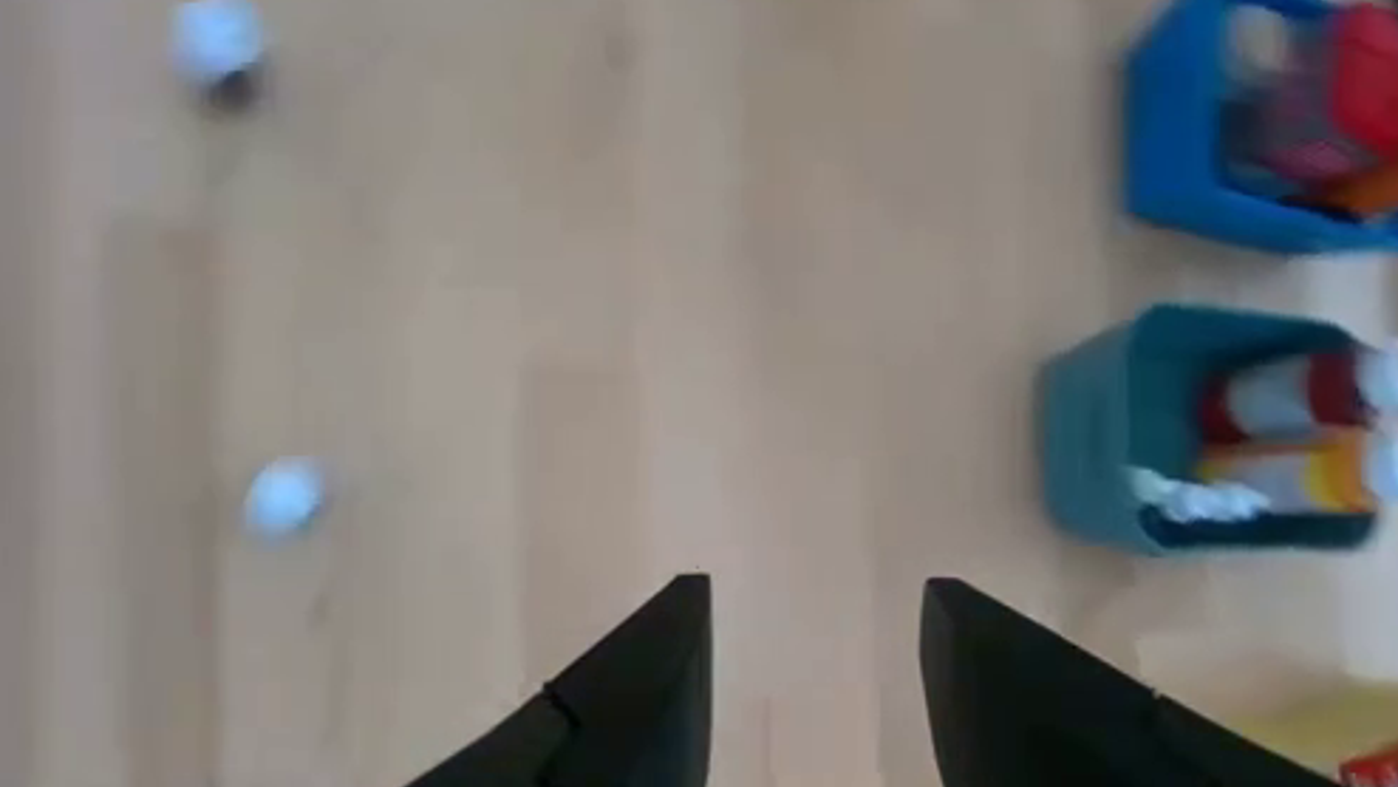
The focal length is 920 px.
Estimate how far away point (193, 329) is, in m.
0.294
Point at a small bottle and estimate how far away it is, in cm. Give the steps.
Position in the image: (1289, 397)
Edges: (1336, 352), (1349, 425)
Span in the image = √((1349 − 1336)² + (425 − 352)²) = 74 px
Actual span ≈ 3.1 cm
Distance from the camera = focal length × actual span / span in the image = 920 × 3.1 / 74 = 38.5 cm
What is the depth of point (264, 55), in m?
0.310
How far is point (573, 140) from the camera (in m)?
0.348
